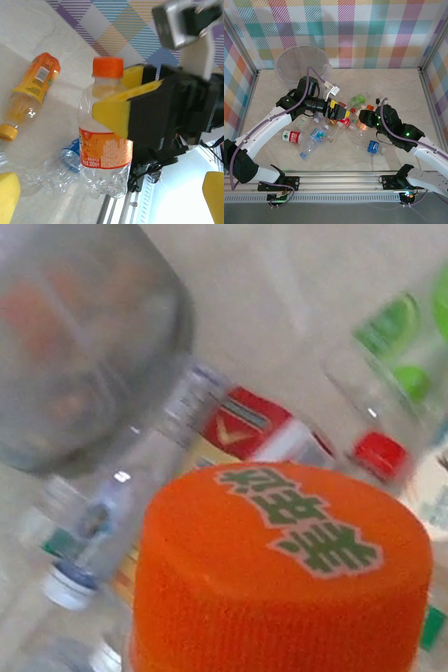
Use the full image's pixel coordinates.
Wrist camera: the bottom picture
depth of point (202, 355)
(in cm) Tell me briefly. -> It's roughly 47.2 cm from the lens.
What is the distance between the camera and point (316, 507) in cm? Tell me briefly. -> Roughly 6.5 cm from the viewpoint.
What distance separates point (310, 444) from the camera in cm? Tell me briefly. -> That's 33.1 cm.
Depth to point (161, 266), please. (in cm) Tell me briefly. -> About 46.8 cm.
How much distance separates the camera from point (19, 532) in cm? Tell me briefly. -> That's 42.5 cm.
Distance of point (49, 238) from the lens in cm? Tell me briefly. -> It's roughly 35.6 cm from the lens.
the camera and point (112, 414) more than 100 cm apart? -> nope
